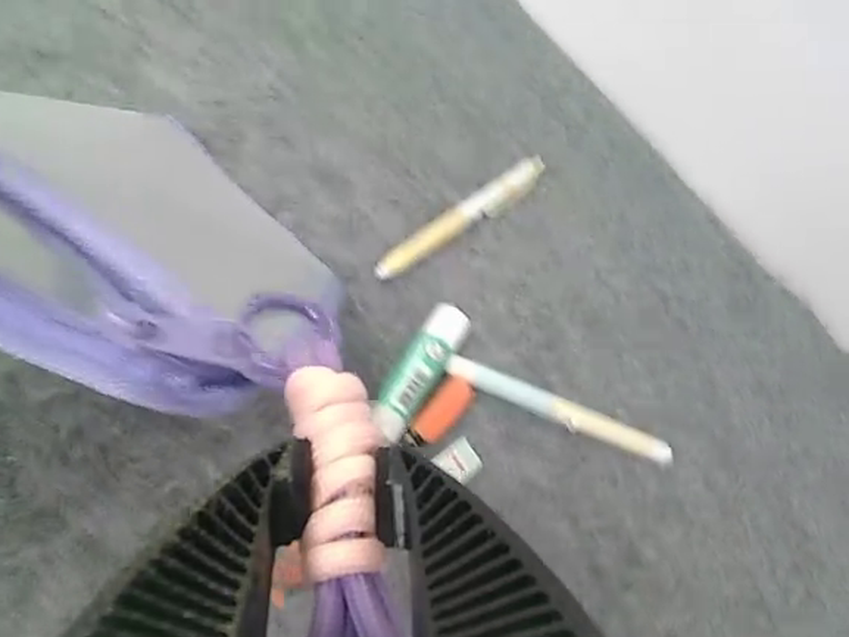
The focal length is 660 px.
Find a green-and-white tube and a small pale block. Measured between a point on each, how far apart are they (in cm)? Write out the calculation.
Green-and-white tube: at (417, 377), depth: about 32.5 cm
Small pale block: at (458, 461), depth: about 32.2 cm
Gap across the image: about 4.5 cm
Depth gap = 32.5 - 32.2 = 0.3 cm
Straight-line distance = sqrt(gap across the image^2 + depth gap^2) = sqrt(4.5^2 + 0.3^2) = 4.5 cm
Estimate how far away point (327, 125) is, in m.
0.38
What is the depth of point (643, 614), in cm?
34.2
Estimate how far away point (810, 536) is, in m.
0.39
